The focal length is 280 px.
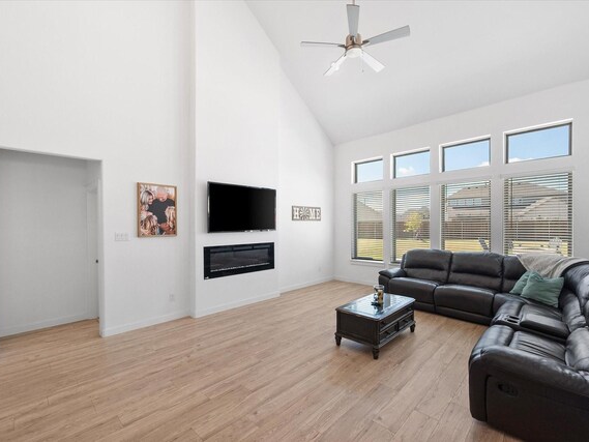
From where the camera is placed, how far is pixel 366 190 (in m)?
6.99

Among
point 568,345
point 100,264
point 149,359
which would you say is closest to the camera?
point 568,345

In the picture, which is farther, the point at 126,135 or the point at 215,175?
the point at 215,175

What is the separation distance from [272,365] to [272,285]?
2.76m

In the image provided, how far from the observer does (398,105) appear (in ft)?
19.2

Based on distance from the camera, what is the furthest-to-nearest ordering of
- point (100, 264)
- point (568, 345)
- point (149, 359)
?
point (100, 264) > point (149, 359) > point (568, 345)

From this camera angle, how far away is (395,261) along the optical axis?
21.4ft

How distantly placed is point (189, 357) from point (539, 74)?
21.3 feet

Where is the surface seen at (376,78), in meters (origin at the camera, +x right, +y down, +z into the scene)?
(1.62, -2.80, 5.49)

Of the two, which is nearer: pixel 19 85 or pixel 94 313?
pixel 19 85

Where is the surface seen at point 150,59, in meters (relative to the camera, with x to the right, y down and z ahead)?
(-2.18, -2.46, 4.41)

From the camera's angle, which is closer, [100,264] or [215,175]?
[100,264]

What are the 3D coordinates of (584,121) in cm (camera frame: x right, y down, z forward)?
(451, -154, 420)

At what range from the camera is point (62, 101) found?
3689mm

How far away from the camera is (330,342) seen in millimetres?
3564

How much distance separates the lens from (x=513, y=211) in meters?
4.92

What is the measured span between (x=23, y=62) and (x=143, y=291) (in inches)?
124

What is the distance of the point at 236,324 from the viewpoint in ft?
14.0

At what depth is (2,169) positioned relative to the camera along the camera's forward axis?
3925mm

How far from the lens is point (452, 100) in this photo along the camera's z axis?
5298 mm

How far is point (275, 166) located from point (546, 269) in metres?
4.77

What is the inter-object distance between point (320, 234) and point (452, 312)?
3.57m

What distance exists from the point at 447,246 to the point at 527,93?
3.03 meters
